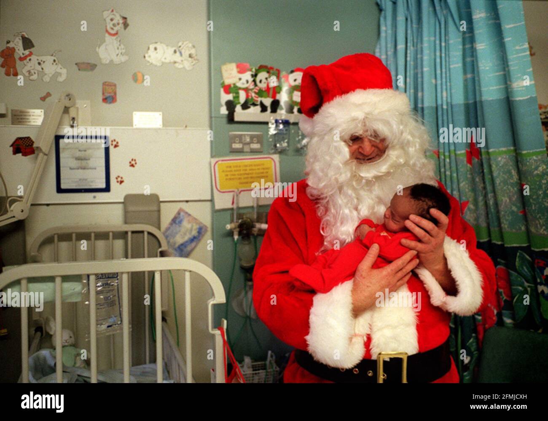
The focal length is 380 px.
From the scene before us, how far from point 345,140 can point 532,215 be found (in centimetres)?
68

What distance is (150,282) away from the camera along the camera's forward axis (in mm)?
1529

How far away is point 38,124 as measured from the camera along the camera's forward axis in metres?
1.46

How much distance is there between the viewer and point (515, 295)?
4.28ft

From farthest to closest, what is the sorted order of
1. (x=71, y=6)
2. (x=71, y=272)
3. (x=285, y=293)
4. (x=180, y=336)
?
1. (x=180, y=336)
2. (x=71, y=6)
3. (x=285, y=293)
4. (x=71, y=272)

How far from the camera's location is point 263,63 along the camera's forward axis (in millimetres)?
1652

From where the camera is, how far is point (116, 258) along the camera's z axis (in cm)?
156

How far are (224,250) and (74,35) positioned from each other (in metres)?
1.01

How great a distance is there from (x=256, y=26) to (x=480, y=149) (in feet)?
3.34

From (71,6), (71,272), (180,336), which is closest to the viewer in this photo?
(71,272)

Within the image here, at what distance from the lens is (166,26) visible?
59.9 inches

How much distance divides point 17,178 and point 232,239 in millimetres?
865

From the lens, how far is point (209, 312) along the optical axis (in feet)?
2.92

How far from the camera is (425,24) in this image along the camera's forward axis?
1516mm

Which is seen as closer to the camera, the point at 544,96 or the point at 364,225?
the point at 364,225

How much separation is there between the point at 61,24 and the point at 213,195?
2.76 feet

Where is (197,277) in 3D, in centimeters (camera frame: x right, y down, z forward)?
(-33, 28, 164)

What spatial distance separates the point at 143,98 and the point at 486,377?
5.39ft

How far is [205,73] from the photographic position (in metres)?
1.62

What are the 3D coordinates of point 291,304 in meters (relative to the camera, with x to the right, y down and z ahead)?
(0.04, 0.23, 0.96)

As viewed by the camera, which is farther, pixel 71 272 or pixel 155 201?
pixel 155 201

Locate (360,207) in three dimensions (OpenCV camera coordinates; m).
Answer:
(0.25, -0.01, 1.12)

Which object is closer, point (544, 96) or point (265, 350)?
point (544, 96)
